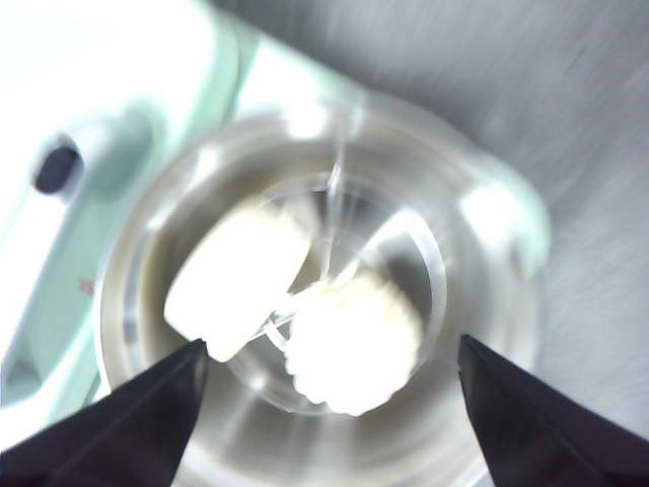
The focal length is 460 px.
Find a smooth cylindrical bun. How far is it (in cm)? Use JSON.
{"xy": [238, 276], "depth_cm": 17.0}
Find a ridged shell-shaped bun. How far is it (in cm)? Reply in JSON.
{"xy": [353, 343], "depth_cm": 17.8}
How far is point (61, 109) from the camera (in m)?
0.208
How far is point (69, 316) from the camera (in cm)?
21.9
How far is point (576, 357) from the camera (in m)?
0.296
